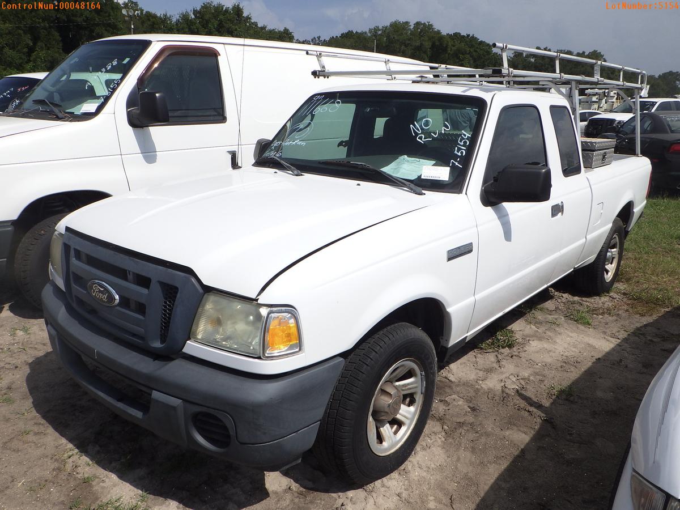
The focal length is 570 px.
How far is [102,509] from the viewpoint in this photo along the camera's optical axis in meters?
2.53

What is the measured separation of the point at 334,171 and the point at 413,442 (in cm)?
160

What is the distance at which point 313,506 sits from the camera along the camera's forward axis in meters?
2.63

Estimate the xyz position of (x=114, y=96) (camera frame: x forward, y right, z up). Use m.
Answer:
(4.55, -1.82, 1.28)

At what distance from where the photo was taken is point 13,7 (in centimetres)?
3597

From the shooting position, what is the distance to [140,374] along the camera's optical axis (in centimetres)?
228

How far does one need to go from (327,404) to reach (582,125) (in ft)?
62.6

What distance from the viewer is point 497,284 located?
3340 mm

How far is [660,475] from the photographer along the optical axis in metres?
1.75

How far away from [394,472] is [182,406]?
1249mm

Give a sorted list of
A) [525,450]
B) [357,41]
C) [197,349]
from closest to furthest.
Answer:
[197,349] < [525,450] < [357,41]

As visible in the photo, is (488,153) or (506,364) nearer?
(488,153)

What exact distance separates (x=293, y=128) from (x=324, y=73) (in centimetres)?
95

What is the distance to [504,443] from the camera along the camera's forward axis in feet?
10.3

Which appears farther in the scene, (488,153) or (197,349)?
(488,153)

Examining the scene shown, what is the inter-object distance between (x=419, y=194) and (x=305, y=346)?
4.03 feet

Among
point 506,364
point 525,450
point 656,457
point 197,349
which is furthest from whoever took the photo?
point 506,364

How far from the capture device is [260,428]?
2117 mm

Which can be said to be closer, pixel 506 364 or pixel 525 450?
pixel 525 450

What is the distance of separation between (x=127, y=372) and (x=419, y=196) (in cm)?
167

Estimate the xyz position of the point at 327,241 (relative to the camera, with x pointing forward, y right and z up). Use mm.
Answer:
(2416, -54, 59)

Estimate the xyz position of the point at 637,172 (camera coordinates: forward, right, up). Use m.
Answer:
(5.23, 2.75, 0.76)

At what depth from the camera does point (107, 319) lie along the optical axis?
2.51m
